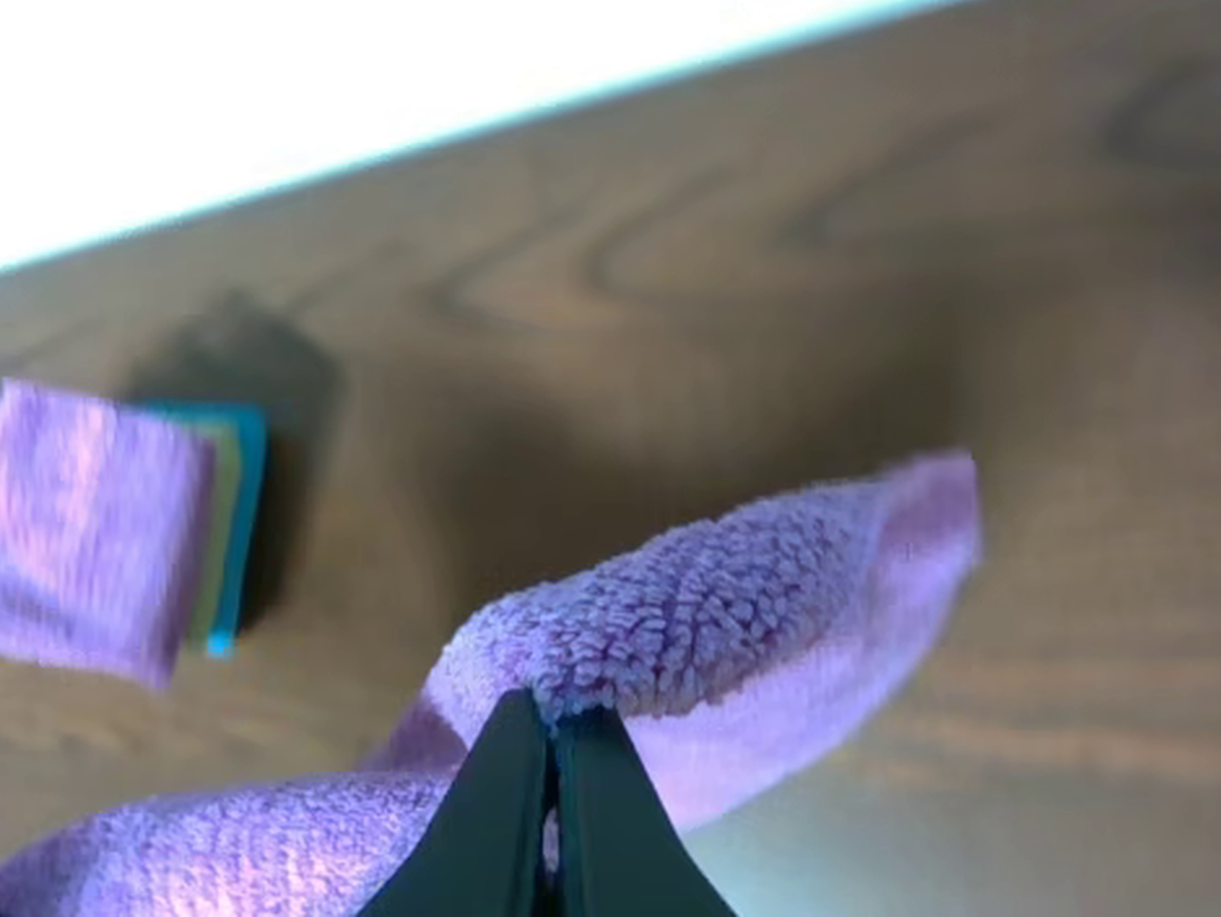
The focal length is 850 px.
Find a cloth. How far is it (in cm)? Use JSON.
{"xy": [68, 479], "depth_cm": 41.6}
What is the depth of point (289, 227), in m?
0.543
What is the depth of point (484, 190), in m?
0.484
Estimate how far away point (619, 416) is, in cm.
41.7
